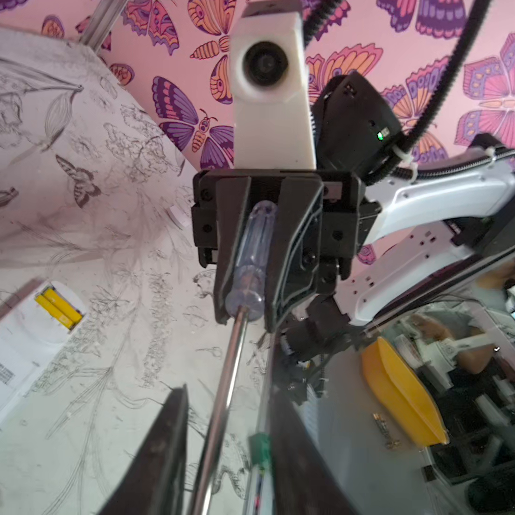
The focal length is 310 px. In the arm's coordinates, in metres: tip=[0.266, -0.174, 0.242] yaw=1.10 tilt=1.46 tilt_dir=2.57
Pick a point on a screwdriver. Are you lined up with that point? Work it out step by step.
Screwdriver: pixel (245, 256)
Spot straight below the gripper: (224, 410)
Error right in the picture ≈ 0.002 m
Error up in the picture ≈ 0.058 m
Picture right, in the arm's axes = (cos(yaw), sin(yaw)) = (cos(1.10), sin(1.10)) = (0.454, 0.891)
Picture up, in the arm's axes = (-sin(yaw), cos(yaw)) = (-0.891, 0.454)
Move = error right × picture right + error up × picture up = 0.002 × (0.454, 0.891) + 0.058 × (-0.891, 0.454) = (-0.051, 0.028) m
New position = tip + move = (0.266, -0.174) + (-0.051, 0.028) = (0.215, -0.146) m
Length of the move = √((-0.051)² + 0.028²) = 0.058 m
Lined up (within 0.02 m)? 0.058 ≥ 0.02, so no
